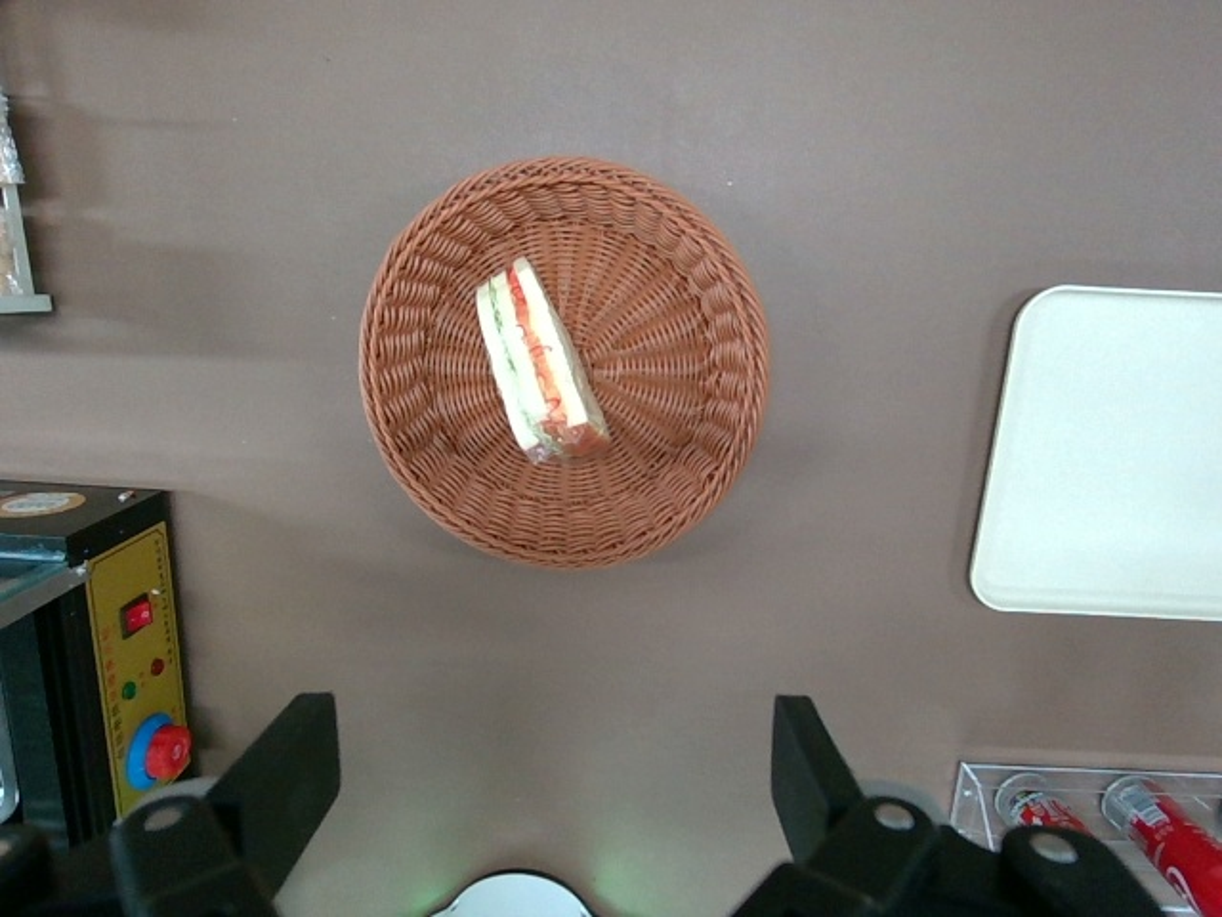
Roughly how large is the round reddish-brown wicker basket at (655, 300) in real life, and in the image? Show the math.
True size ≈ 29.0 cm
Edges: (564, 159), (564, 566)
Apparent size = 566 − 159 = 407 px
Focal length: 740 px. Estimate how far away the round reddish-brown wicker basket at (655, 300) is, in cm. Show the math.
Depth = focal length × true size / apparent size = 740 × 29.0 / 407 = 52.7 cm
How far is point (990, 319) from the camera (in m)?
0.57
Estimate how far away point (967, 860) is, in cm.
10.1
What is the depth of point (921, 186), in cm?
54.4
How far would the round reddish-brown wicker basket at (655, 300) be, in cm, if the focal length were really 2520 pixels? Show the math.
Depth = focal length × true size / apparent size = 2520 × 29.0 / 407 = 179.6 cm
